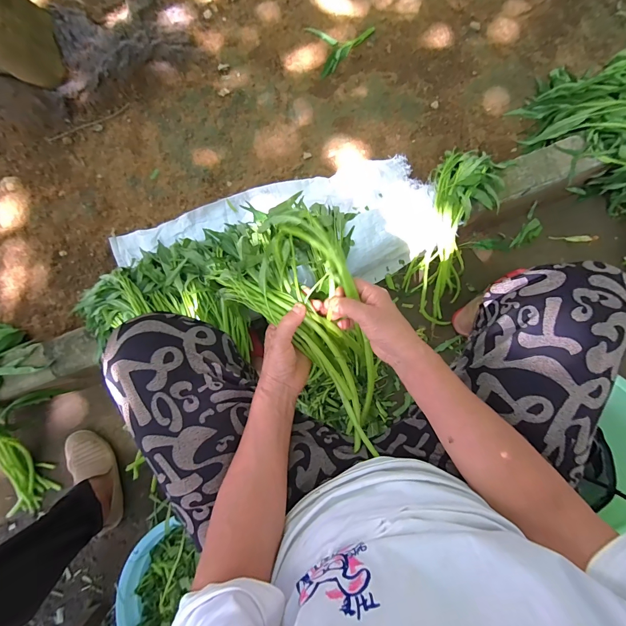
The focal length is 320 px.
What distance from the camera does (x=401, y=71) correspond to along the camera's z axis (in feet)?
3.111

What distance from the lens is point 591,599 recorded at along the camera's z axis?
0.219 metres

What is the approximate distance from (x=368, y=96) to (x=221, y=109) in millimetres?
416

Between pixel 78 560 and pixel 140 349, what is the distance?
0.695m

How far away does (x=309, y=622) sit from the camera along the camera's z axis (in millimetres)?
212

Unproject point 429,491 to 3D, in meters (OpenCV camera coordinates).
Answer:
(0.122, 0.186, 0.338)

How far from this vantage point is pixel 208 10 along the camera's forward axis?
3.196ft

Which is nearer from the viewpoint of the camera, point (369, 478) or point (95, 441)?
point (369, 478)

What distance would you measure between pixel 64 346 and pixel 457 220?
2.964 feet

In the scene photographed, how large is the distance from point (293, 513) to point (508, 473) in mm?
234

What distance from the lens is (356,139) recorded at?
0.902 meters

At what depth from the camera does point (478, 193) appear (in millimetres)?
735

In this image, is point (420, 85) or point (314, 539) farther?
point (420, 85)

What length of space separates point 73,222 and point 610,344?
1.072 m

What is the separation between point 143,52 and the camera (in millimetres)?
860

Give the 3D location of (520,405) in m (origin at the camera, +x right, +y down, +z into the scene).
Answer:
(0.237, 0.106, 0.369)

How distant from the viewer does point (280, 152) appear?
0.898 meters

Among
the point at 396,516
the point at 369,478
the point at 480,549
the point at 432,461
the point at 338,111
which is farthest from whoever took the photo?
the point at 338,111

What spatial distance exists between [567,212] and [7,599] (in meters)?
1.406

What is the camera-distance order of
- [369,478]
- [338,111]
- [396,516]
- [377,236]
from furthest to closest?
[338,111], [377,236], [369,478], [396,516]

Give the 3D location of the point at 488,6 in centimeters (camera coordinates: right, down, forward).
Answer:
(53.8, -94.3, 99.5)

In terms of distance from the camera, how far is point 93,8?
94.0 centimetres
